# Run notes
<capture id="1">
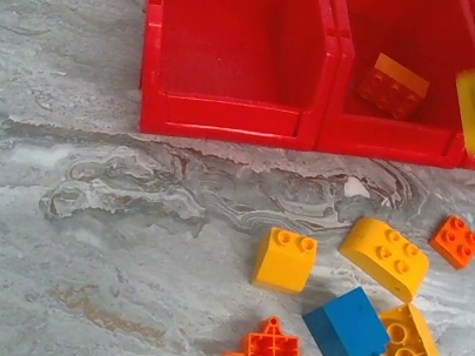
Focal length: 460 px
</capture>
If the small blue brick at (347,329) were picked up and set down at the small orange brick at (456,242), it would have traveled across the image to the right.
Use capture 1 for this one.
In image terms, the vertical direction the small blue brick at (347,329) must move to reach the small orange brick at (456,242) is up.
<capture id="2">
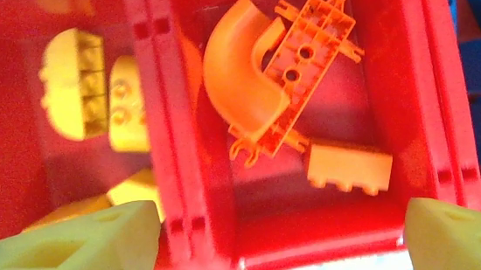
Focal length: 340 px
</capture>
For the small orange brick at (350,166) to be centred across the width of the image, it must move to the left.
